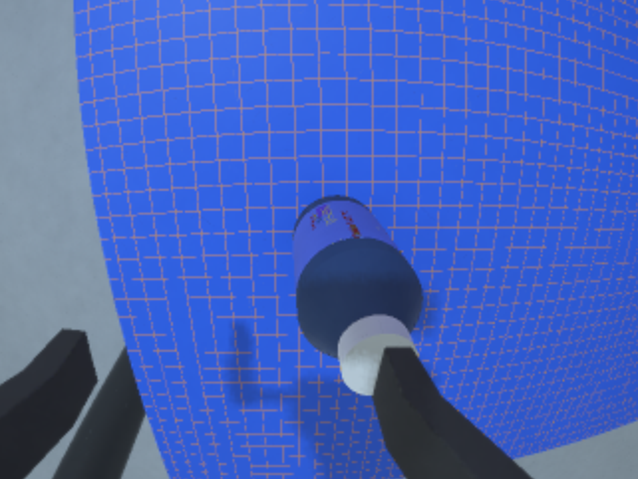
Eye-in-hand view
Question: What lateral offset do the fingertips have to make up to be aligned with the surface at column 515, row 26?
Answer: Right: 18.3 centimeters.

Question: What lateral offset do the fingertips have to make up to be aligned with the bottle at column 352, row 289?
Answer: Right: 4.5 centimeters.

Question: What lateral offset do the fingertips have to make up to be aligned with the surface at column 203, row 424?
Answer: Left: 5.3 centimeters.

